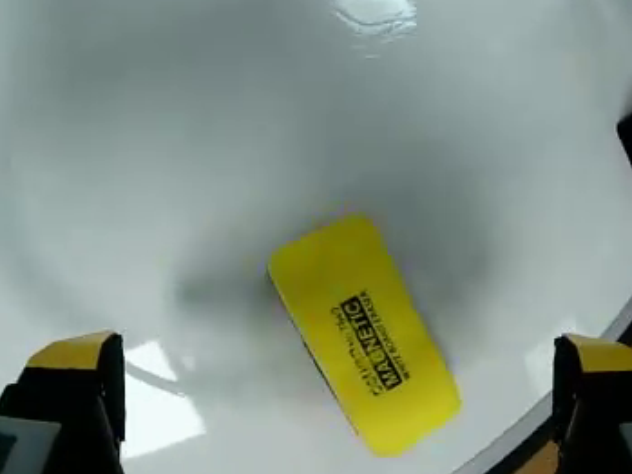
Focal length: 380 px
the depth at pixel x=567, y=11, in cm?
25.4 centimetres
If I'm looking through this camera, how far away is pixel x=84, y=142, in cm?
17.0 centimetres
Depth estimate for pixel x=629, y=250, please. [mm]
227 millimetres
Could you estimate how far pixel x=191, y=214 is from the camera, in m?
0.177 metres
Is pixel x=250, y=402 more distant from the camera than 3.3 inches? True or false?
True
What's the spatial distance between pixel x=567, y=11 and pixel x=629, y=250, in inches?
8.9 inches
